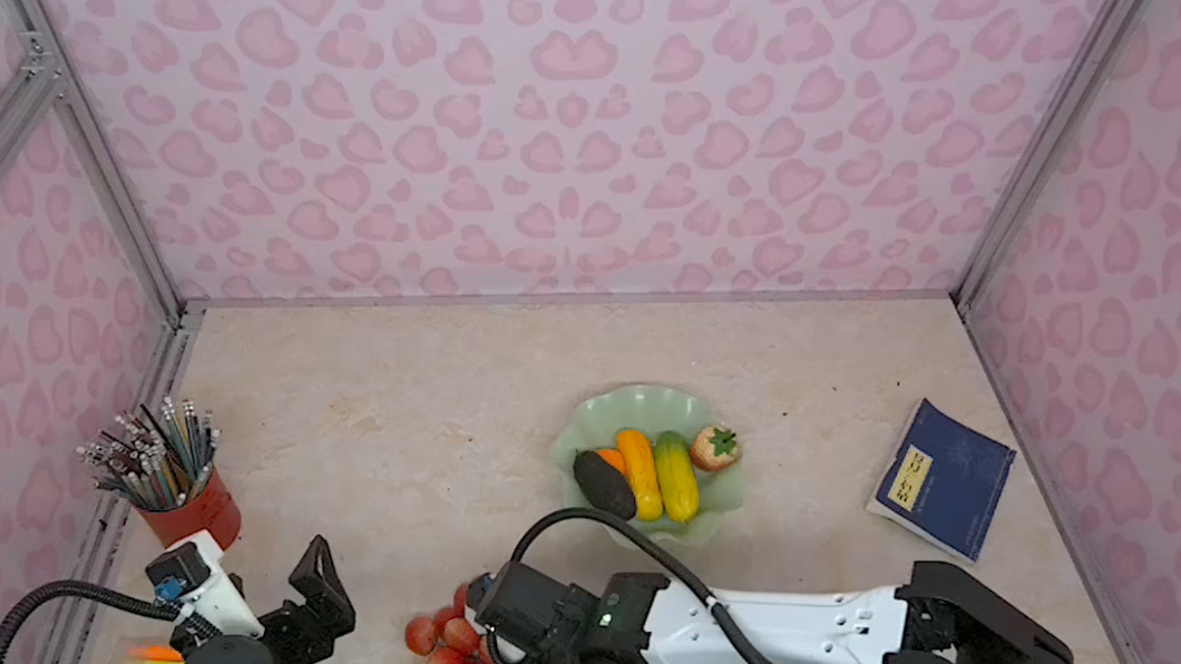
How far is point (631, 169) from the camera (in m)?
1.11
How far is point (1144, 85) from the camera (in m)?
0.92
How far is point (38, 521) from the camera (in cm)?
95.9
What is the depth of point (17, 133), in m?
0.85
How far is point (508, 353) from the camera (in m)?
1.18
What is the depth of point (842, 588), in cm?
94.6
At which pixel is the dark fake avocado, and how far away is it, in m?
(594, 474), 0.990 m
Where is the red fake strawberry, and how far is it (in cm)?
(715, 447), 96.4 cm
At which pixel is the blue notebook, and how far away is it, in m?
(946, 477), 1.025 m
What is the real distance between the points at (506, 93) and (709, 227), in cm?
35.0
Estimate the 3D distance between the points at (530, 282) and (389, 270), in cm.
21.1
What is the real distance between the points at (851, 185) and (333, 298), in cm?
75.6
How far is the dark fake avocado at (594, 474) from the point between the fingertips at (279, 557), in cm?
39.5
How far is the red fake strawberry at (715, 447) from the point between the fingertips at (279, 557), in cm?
49.9
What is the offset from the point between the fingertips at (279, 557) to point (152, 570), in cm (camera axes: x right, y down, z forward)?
-5.1, -2.1, -13.6
